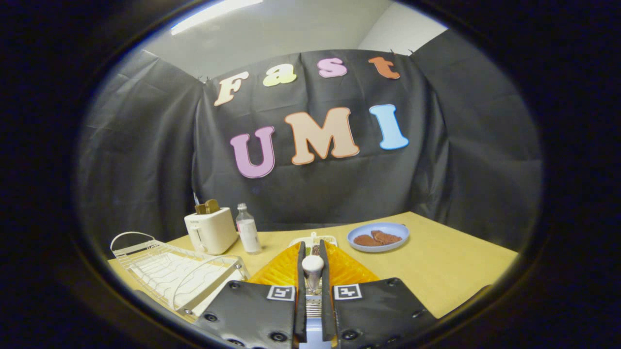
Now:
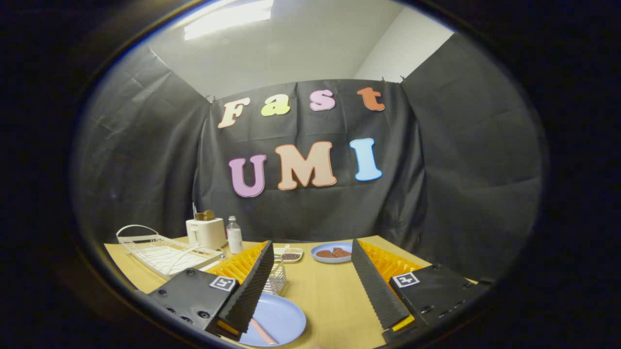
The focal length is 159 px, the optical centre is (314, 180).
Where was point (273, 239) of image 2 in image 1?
[290, 225]
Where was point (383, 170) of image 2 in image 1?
[409, 138]
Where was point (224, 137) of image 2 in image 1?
[222, 114]
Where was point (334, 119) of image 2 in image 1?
[348, 85]
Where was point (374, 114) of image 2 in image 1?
[390, 82]
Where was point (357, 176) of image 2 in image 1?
[382, 145]
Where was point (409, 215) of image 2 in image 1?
[439, 189]
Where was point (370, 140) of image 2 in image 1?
[391, 106]
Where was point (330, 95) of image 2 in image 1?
[339, 62]
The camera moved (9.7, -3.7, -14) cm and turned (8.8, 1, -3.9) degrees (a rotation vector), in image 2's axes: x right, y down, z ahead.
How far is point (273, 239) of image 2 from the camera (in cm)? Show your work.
Same point in image 1: (290, 225)
Lens distortion: too large to triangulate
Depth ~ 94.4 cm
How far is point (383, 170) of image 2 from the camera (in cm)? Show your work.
Same point in image 1: (409, 138)
Lens distortion: too large to triangulate
Depth ~ 92.0 cm
